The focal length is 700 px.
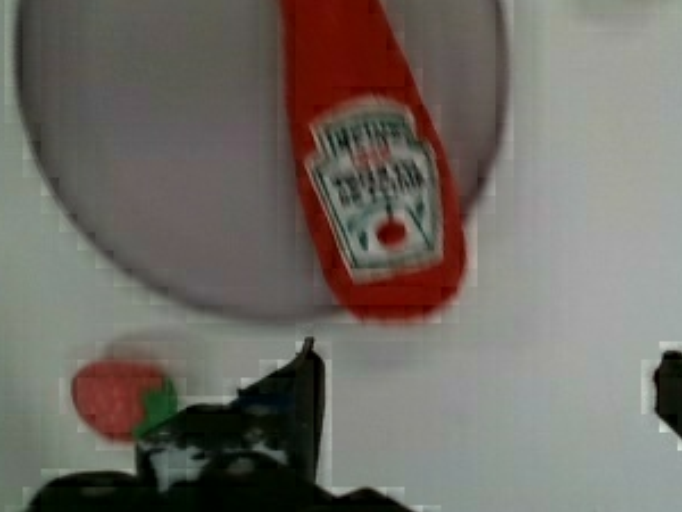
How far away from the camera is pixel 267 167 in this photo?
358 millimetres

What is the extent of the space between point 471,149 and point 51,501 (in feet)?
1.002

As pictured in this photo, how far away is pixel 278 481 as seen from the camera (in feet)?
0.321

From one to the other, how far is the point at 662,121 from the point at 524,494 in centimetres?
20.7

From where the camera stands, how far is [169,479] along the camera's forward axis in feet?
0.346

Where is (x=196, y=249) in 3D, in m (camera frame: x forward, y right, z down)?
(0.358, -0.073, -0.004)

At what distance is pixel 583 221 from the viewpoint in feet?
1.194

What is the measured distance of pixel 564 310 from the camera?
0.360m

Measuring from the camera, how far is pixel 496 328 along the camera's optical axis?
0.358 m

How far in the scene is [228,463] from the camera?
10.2 centimetres

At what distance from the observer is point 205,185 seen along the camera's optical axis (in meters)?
0.357

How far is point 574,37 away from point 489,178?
0.091 metres

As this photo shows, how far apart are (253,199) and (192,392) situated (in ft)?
0.334

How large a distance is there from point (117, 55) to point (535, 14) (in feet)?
0.727

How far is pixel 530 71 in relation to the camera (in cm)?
37.4

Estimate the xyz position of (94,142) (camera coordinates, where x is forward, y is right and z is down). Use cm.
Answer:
(35.8, -12.5, -5.8)

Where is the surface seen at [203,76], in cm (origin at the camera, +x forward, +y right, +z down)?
(35.6, -7.0, -9.1)

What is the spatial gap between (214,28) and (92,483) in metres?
0.300
